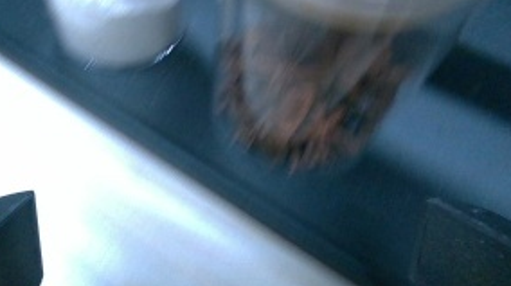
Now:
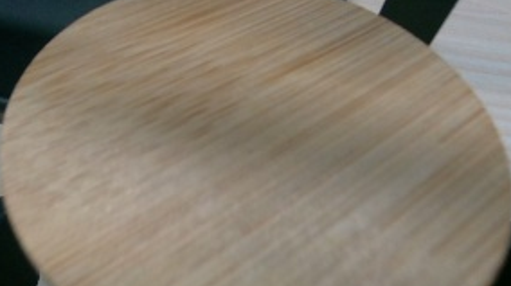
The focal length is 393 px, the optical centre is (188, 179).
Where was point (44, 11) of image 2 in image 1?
[460, 155]
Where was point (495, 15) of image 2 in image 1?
out of view
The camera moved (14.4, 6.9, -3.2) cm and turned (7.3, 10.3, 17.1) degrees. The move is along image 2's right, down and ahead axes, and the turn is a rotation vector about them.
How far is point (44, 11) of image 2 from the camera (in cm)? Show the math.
Match in image 1: (460, 155)
Lens distortion: small
Without the rotation = (460, 155) rotated by (-7.3, -10.3, -17.1) degrees = (355, 143)
Disparity in x = 355 - 44 = 311 px
Pixels from centre = 355 - 188 = 167 px
Depth = (focal length * move right - pixels from centre * move ahead) / disparity = (393 * 14.4 - 167 * (-3.2)) / 311 = (5659.2 - (-534.4)) / 311 = 6193.6 / 311 = 19.9 cm
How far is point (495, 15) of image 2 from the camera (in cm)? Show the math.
Match in image 1: out of view, so can't triangulate
Estimated depth: about 22.2 cm
